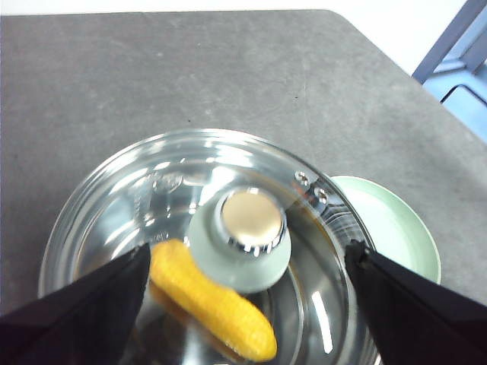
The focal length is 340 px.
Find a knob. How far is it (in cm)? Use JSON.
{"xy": [247, 229], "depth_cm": 20.5}
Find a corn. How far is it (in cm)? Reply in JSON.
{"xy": [209, 300], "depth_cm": 28.0}
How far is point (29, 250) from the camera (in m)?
0.350
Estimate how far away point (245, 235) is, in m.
0.202
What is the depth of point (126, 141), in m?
0.470
